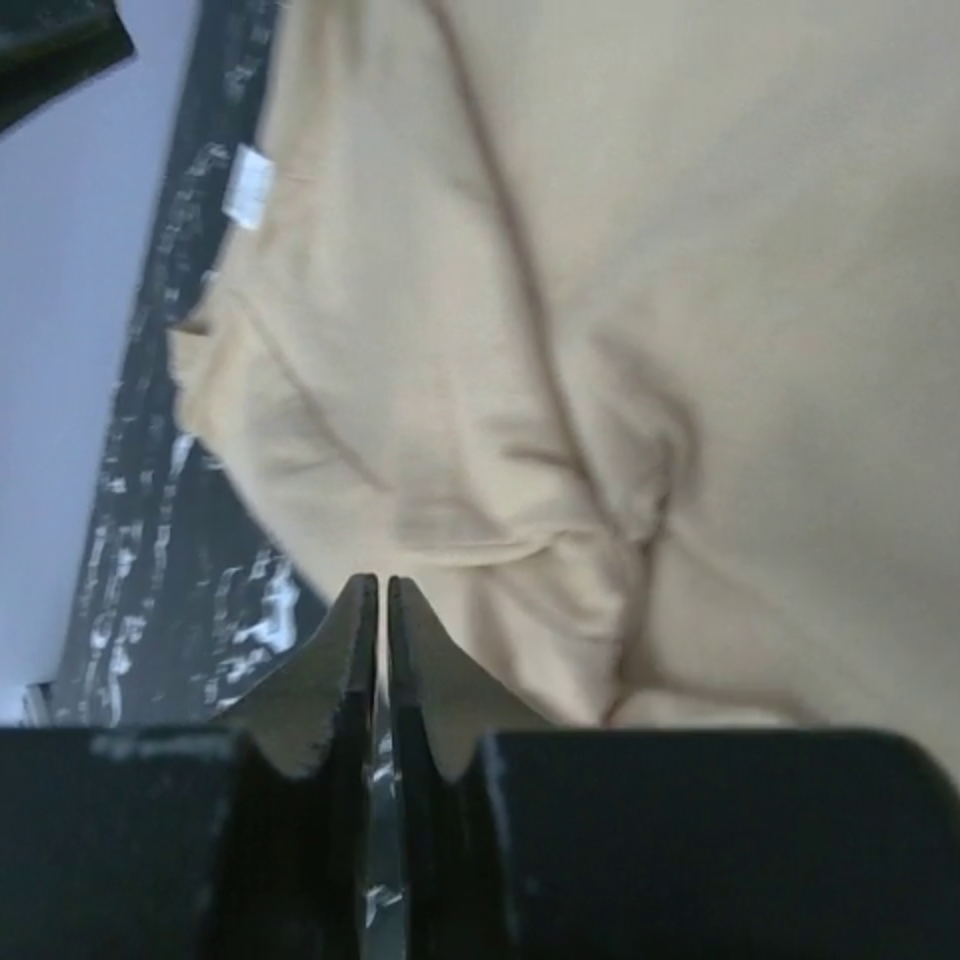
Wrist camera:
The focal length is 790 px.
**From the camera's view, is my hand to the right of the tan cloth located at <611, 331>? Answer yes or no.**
no

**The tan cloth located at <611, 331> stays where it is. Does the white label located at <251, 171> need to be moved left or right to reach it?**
right

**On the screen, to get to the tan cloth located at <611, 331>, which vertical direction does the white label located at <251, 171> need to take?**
down

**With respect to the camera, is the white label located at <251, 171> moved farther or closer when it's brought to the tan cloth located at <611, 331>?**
closer

